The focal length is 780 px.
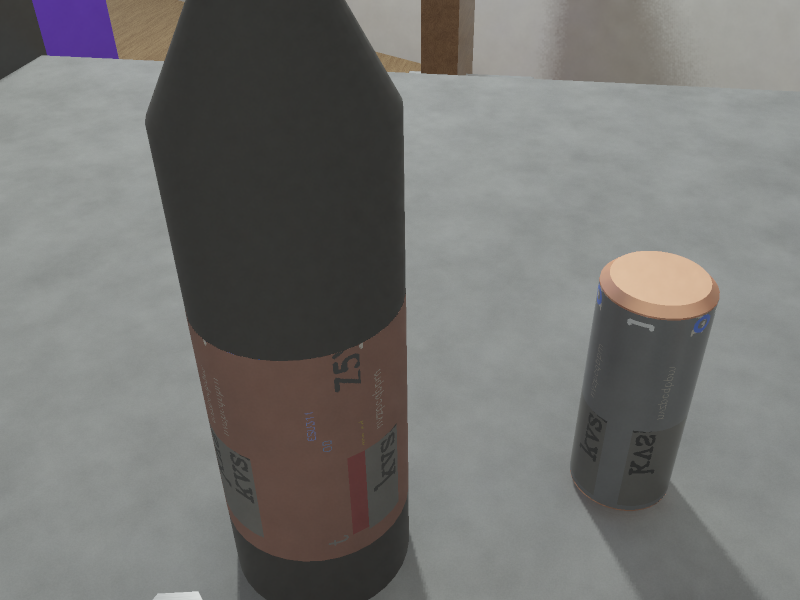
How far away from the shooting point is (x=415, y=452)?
0.453 meters

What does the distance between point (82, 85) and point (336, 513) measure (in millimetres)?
800

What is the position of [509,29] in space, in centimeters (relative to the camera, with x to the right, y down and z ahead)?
(41.8, -103.3, 299.3)

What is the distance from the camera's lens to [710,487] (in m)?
0.428

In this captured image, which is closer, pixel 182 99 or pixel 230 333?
pixel 182 99

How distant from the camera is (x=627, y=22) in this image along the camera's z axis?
2680 mm

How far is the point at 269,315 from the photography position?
0.880 ft

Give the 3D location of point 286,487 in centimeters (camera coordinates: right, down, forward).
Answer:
(-4.6, 7.6, 31.9)

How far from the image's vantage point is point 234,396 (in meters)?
0.297

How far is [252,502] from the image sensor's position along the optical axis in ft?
1.092

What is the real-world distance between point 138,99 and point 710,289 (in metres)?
0.753

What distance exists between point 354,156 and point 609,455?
0.226 meters

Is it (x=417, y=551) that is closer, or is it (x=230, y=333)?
(x=230, y=333)

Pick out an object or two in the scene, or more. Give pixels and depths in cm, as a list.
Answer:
- can (640, 376): 35.9 cm

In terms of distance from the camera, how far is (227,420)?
0.310 metres

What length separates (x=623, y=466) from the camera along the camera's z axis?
0.393m

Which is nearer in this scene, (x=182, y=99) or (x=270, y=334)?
(x=182, y=99)

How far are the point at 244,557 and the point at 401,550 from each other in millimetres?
75
